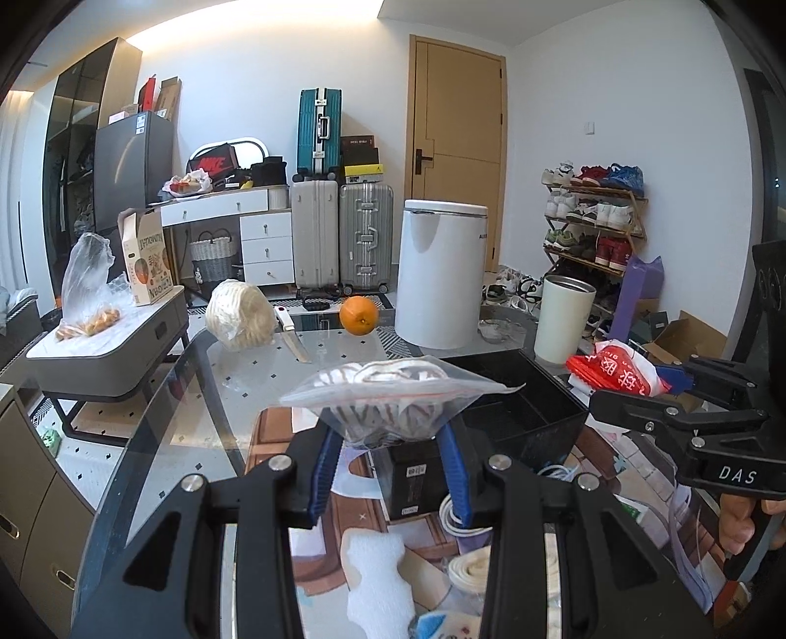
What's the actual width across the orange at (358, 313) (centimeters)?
6.2
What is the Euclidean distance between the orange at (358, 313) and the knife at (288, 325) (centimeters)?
13.8
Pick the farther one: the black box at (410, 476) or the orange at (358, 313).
orange
